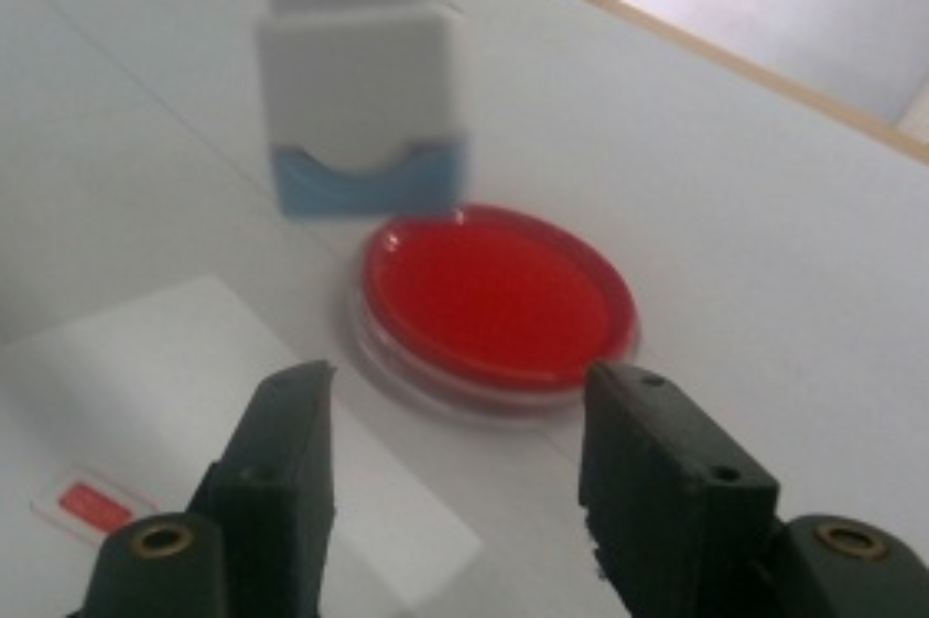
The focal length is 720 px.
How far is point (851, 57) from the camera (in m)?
1.40
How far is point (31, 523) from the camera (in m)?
0.14
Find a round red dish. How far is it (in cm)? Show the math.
Pixel: (500, 302)
Edges: (365, 267), (632, 334)
Apparent size = sqrt((632 - 365)^2 + (334 - 267)^2) = 275 px
Real size ≈ 7.2 cm
Depth = focal length * real size / apparent size = 720 * 7.2 / 275 = 18.9 cm
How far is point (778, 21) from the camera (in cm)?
144.5
